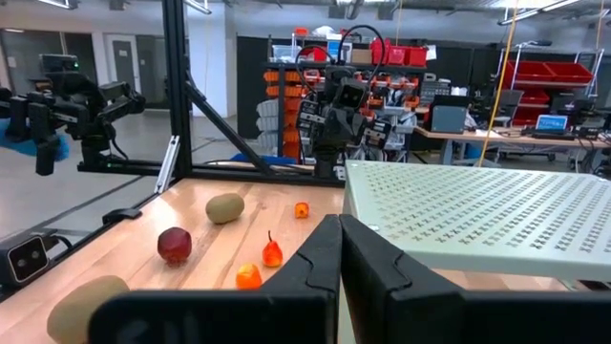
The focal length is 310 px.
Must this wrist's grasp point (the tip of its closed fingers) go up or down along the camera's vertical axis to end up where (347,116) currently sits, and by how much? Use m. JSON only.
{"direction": "up", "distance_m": 0.127}

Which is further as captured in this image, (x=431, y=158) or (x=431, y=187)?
(x=431, y=158)

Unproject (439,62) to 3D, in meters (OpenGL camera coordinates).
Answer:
(1.965, 1.642, -4.534)

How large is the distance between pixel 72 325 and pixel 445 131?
2450 mm

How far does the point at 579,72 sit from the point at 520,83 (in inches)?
31.57

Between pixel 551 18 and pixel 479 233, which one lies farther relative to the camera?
pixel 551 18

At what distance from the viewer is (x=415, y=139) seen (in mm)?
2874

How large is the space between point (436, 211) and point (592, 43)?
6108mm

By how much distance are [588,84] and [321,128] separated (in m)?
5.407

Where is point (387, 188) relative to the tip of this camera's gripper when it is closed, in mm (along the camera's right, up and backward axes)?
(70, 3, -202)

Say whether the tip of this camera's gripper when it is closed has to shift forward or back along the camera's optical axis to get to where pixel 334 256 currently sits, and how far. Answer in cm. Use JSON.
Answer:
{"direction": "back", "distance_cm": 3.7}

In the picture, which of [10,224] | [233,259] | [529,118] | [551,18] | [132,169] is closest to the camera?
[233,259]

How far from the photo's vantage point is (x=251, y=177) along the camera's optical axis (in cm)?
77.8

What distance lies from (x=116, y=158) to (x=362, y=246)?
905 mm

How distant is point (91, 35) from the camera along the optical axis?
4.526 metres

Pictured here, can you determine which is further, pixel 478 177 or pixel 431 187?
pixel 478 177

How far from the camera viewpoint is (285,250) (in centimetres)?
47.7

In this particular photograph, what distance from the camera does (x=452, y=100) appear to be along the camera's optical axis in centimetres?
228.8

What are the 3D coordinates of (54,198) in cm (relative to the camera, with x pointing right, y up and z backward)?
(-221.7, -21.5, -268.5)

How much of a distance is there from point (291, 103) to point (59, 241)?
2473 mm

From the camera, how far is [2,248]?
355 millimetres

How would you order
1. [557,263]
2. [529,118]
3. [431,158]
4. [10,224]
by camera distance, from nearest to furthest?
[557,263] → [10,224] → [431,158] → [529,118]

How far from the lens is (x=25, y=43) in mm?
4386

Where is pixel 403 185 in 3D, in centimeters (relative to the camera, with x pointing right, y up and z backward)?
(10.1, -1.3, -32.2)

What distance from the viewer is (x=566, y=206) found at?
28.1cm

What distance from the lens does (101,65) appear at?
465.8 cm

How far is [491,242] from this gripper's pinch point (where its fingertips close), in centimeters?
15.9
